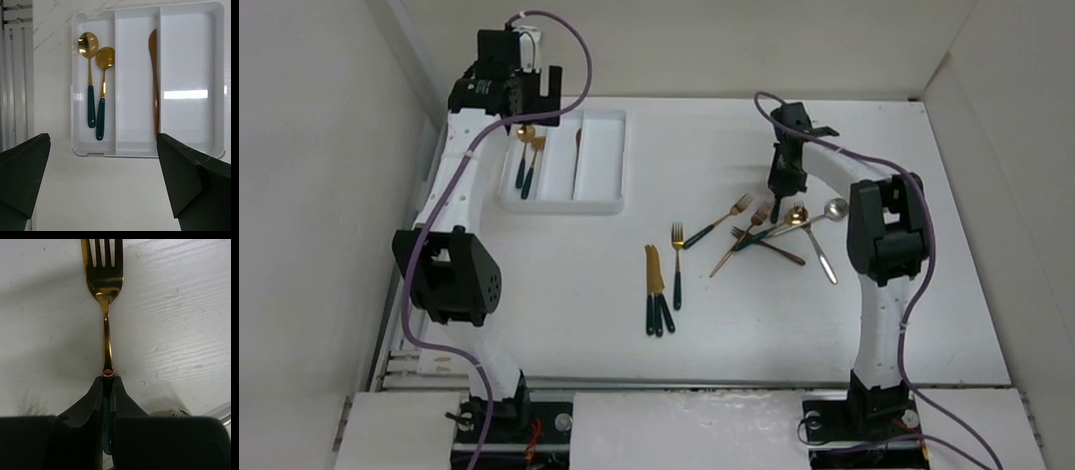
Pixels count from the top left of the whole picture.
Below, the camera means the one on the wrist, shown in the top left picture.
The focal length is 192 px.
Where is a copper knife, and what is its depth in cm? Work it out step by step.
Pixel: (154, 84)
Opposite edges: (152, 31), (156, 138)
Span in pixels = √((156 - 152)² + (138 - 31)²) = 107 px
True span ≈ 20.3 cm
Depth = focal length × true span / span in pixels = 192 × 20.3 / 107 = 36.4 cm
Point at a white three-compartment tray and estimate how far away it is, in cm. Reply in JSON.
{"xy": [191, 69], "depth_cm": 35.7}
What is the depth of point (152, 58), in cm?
36.3
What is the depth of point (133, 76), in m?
0.371
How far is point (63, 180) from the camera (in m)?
0.404
